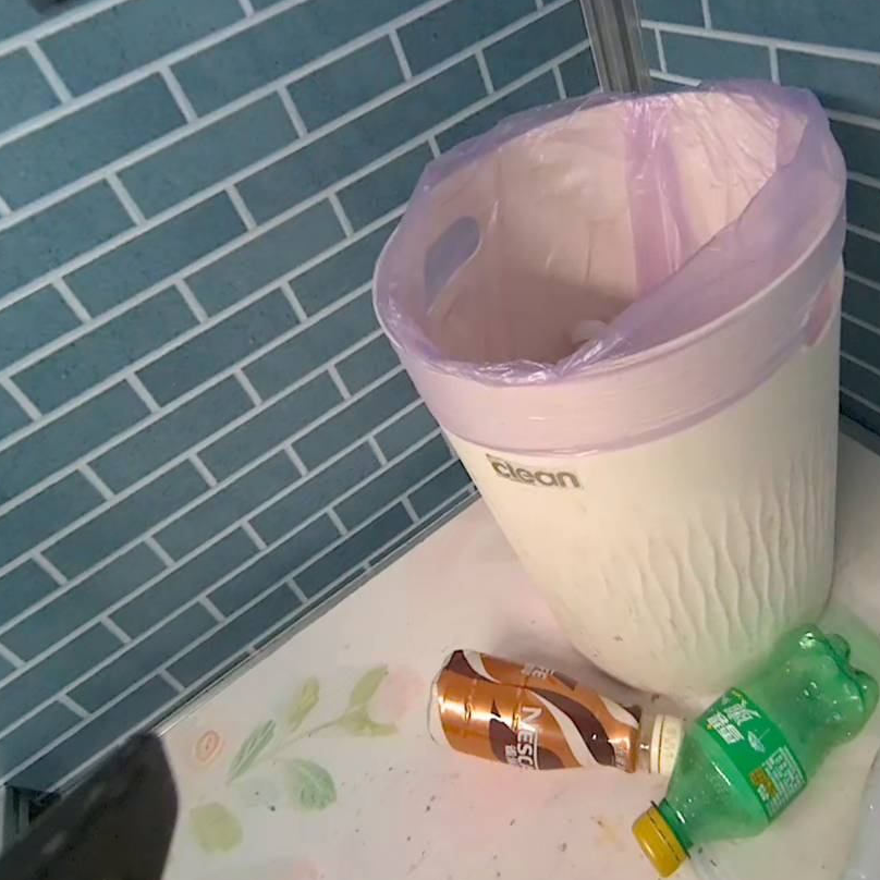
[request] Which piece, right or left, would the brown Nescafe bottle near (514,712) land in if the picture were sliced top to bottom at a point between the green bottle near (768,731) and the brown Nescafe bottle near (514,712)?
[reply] left
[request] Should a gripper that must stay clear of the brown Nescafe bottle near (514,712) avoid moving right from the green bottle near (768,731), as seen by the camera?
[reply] no
